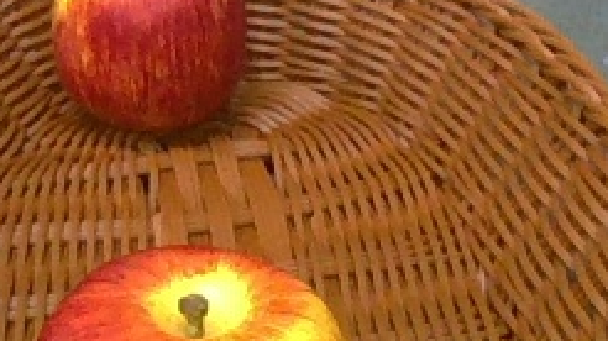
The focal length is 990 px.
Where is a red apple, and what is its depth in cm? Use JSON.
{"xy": [152, 13], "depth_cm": 32.5}
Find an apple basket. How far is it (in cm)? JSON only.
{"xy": [421, 149], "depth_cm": 35.9}
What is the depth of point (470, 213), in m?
0.325
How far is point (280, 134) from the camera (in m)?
0.372
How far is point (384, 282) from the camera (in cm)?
30.5
